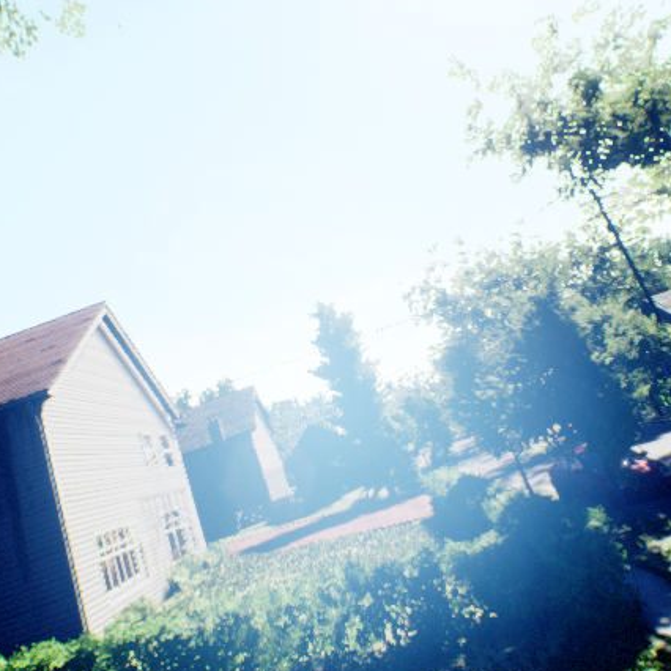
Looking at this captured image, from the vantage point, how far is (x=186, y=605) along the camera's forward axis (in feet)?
48.2

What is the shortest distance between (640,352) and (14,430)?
29.8m

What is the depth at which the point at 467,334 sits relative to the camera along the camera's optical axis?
1981 cm

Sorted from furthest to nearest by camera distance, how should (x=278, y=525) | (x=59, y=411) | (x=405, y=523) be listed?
1. (x=278, y=525)
2. (x=405, y=523)
3. (x=59, y=411)

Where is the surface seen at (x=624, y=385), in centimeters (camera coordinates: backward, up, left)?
(-1234, -121, -692)

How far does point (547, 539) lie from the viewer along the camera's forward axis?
8.28 meters

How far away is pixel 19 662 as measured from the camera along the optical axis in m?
8.84

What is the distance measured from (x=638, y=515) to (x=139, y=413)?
57.7 feet

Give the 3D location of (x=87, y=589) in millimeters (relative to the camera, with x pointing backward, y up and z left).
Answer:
(-13138, -6787, 6629)

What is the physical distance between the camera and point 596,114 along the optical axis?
2748cm

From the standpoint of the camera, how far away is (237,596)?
15.3 meters

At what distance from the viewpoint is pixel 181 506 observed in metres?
21.5

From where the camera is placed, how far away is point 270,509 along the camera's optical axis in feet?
122

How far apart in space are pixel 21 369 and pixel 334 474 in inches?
1109

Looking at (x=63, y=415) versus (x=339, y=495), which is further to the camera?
(x=339, y=495)

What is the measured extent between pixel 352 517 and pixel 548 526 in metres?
21.4

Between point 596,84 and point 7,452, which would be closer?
point 7,452

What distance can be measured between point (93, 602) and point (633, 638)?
12553 mm

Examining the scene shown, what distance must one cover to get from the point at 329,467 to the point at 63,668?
105 feet

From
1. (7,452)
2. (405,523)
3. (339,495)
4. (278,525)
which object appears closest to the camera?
(7,452)

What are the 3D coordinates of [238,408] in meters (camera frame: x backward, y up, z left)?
(-44.39, -6.54, 8.68)

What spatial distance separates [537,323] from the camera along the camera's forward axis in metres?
12.6

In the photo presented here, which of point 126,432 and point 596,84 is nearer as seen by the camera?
point 126,432
